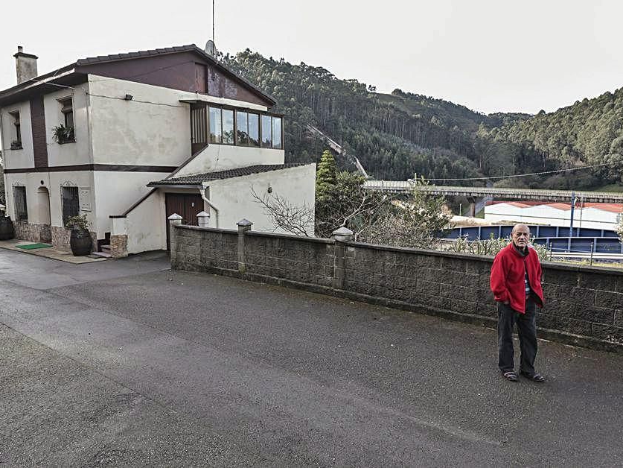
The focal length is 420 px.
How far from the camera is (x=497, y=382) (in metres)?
4.45

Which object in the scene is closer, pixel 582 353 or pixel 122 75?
pixel 582 353

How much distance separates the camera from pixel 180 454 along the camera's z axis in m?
3.30

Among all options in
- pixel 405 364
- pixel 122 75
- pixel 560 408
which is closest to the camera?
pixel 560 408

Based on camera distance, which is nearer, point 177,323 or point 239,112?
point 177,323

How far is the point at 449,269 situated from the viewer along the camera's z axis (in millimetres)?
6422

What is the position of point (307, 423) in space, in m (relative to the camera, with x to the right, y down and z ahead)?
(-0.03, 1.69, 3.73)

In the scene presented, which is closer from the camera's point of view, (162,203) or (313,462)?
(313,462)

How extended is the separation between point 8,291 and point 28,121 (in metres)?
10.2

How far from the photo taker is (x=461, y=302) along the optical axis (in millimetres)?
6336

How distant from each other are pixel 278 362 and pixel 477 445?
248cm

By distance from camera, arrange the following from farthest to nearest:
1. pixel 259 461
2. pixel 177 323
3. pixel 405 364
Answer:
pixel 177 323 → pixel 405 364 → pixel 259 461

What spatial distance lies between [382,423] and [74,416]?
2.84 meters

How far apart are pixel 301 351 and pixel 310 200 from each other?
11.8 metres

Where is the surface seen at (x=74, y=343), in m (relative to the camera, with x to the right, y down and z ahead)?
(-3.28, 1.51, 5.87)

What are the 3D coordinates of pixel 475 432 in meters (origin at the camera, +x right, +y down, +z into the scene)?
(1.41, 1.70, 3.57)

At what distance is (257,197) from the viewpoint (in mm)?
14315

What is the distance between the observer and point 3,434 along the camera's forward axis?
3654 millimetres

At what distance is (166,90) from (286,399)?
522 inches

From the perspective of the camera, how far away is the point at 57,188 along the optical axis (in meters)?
15.2

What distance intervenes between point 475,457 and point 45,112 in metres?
17.5

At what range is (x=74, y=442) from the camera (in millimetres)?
3502

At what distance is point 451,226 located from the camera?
36160 millimetres
